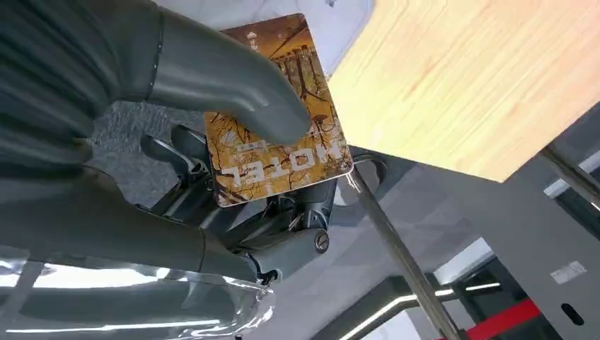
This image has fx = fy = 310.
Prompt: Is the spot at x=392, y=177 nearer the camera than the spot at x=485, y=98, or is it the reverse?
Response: The spot at x=485, y=98

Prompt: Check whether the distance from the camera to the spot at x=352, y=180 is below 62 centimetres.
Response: No

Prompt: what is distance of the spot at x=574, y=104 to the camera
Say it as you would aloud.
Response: Thirty-eight centimetres

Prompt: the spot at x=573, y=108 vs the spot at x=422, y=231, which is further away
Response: The spot at x=422, y=231

